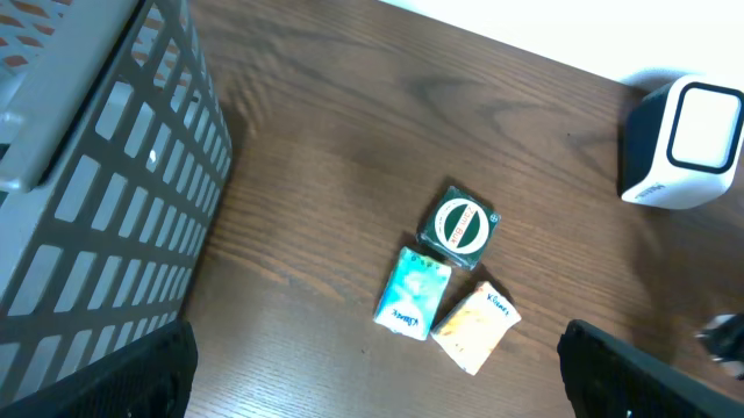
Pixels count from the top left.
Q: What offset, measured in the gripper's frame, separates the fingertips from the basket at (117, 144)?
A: Should be 11.3 centimetres left, 2.5 centimetres up and 9.0 centimetres forward.
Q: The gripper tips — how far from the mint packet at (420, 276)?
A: My estimate: 26.5 centimetres.
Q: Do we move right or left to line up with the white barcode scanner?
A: My answer: right.
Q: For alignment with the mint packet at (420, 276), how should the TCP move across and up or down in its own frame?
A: The sideways and vertical offset from the gripper's axis to the mint packet at (420, 276) is 4.3 centimetres right and 14.1 centimetres down.
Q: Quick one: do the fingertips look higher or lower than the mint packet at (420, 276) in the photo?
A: In the photo, the fingertips appear lower than the mint packet at (420, 276).
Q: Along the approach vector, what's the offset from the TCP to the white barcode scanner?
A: Close to 29.9 centimetres.
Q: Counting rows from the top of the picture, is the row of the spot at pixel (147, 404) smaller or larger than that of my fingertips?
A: The row number is larger for the spot at pixel (147, 404).
